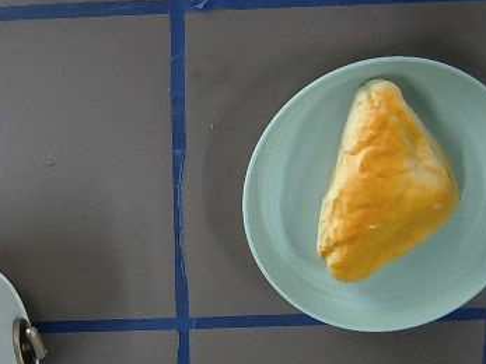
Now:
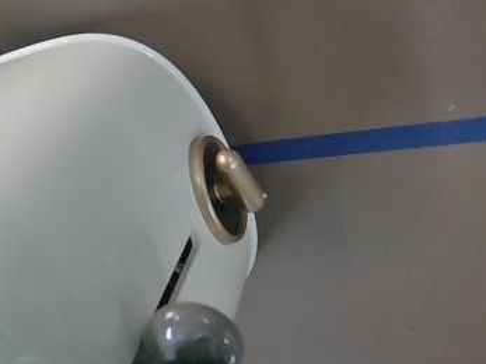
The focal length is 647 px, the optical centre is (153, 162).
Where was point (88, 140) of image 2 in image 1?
out of view
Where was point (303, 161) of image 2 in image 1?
[66, 334]
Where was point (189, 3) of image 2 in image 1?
[19, 248]
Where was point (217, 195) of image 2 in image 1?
[24, 349]
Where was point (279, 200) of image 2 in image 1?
[51, 354]
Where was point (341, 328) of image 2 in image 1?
out of view
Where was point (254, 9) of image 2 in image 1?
[51, 255]
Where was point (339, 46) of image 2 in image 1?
[89, 278]
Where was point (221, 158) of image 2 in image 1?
[28, 331]
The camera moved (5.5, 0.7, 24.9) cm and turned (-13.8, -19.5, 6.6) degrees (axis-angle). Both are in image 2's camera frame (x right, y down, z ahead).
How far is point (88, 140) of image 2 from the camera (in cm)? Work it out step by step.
Same point in image 1: out of view, so can't triangulate
Depth by eye ≈ 19.1 cm
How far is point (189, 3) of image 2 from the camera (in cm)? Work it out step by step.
Same point in image 1: (19, 248)
Lens distortion: small
With the camera's turn undone = (19, 248) rotated by (13.8, 19.5, -6.6) degrees = (244, 92)
Shift in y = 92 - 3 = 89 px
Pixels from centre = 92 - 162 = -70 px
Depth = (focal length * move down - pixels from centre * move ahead) / shift = (647 * 0.7 - (-70) * 24.9) / 89 = (452.9 - (-1743)) / 89 = 2195.9 / 89 = 24.7 cm
